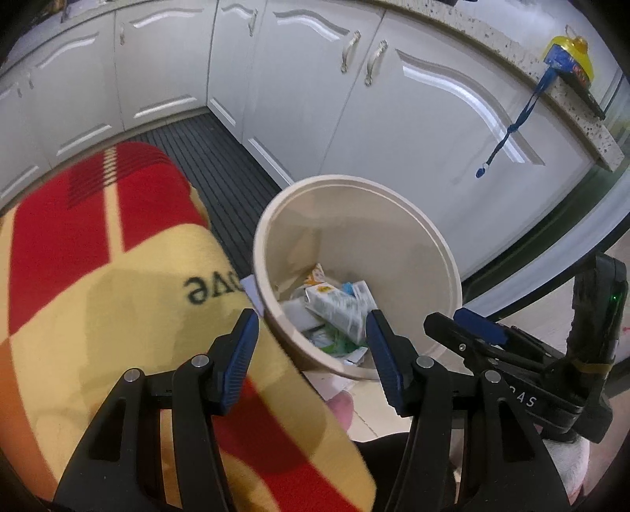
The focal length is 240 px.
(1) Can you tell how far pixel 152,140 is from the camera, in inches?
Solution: The z-distance from the camera to pixel 152,140 is 35 in.
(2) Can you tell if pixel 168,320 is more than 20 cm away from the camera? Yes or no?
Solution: No
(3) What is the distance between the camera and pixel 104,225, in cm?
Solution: Pixel 104,225 appears at a camera distance of 13 cm.
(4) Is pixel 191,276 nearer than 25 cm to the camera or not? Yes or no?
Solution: Yes
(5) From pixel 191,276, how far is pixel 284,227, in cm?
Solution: Measured in 3D, the distance from pixel 191,276 to pixel 284,227 is 19 cm.
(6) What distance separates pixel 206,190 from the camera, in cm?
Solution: From where the picture was taken, pixel 206,190 is about 82 cm away.
